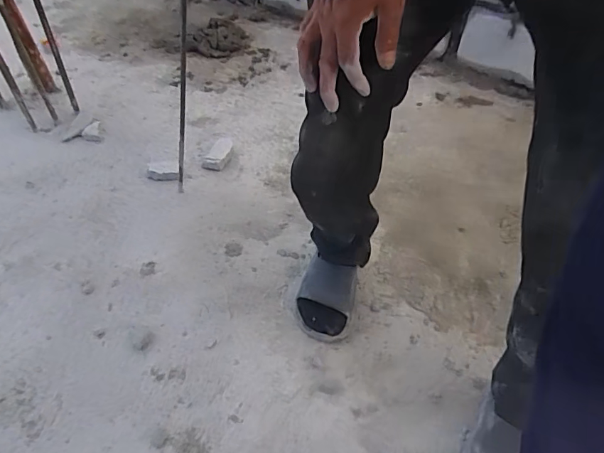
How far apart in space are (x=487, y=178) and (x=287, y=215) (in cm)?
50.2

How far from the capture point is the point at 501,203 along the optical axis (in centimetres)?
104.4

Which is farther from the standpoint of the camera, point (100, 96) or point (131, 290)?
point (100, 96)

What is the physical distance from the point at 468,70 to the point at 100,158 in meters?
1.12

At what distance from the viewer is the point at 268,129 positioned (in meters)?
1.24

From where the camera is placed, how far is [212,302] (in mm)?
844

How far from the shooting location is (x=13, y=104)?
127.5cm

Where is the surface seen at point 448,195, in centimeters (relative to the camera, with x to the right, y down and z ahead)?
(33.9, -7.1, 106.1)

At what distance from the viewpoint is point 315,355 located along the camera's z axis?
77.2cm

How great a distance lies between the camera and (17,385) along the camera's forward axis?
722 millimetres

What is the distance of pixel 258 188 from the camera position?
1.07 metres

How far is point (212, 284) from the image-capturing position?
2.864 ft

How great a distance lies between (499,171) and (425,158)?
0.18 meters

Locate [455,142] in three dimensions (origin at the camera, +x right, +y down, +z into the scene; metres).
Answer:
(0.412, -0.226, 1.228)

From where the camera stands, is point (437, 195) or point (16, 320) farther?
point (437, 195)

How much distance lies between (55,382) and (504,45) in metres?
1.39

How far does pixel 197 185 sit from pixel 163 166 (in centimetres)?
11.0

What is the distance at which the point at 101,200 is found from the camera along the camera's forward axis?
1.03 metres

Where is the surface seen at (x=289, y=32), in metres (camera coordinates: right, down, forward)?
(-0.047, -0.702, 1.609)

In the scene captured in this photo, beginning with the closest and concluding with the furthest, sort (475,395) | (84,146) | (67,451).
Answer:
(67,451), (475,395), (84,146)

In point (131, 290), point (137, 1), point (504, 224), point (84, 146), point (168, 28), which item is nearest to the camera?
point (131, 290)

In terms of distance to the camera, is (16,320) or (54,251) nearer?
(16,320)

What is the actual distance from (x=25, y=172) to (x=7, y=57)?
0.41m
